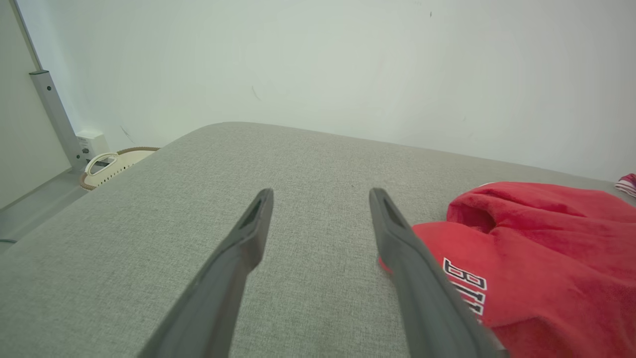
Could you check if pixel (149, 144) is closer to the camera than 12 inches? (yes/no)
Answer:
No.
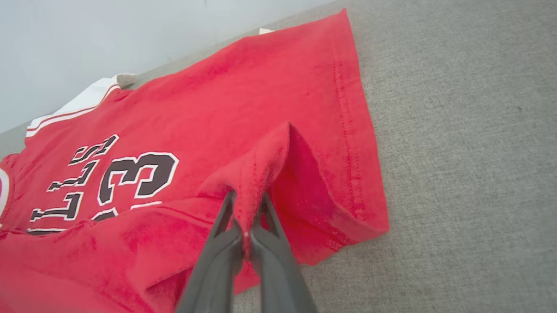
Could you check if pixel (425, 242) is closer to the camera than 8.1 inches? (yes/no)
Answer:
Yes.
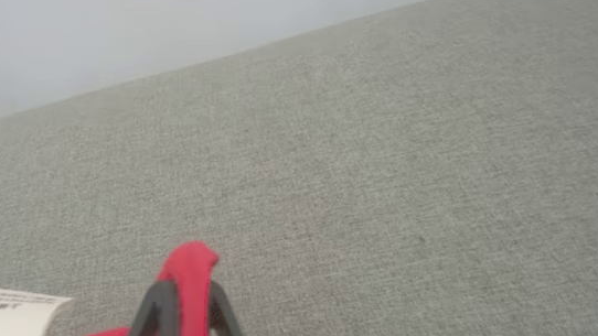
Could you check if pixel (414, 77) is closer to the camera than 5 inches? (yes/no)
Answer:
No.
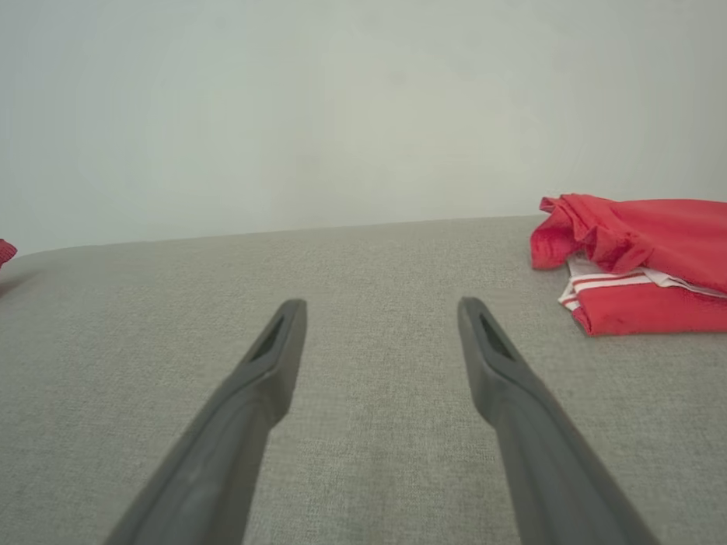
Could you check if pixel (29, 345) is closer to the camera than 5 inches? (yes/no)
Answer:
No.
